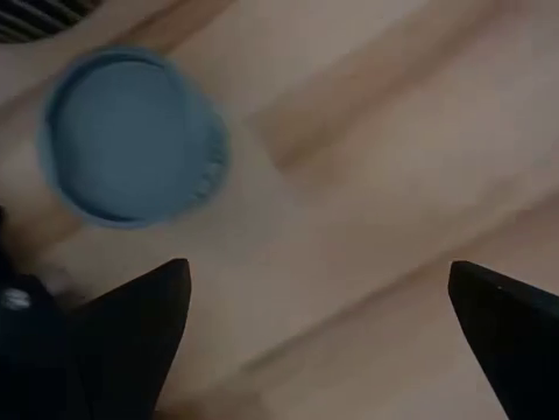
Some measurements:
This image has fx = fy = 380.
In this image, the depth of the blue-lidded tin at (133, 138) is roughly 13.7 cm.
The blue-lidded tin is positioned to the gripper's left.
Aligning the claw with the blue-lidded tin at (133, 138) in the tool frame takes 6.8 cm left and 3.4 cm up.
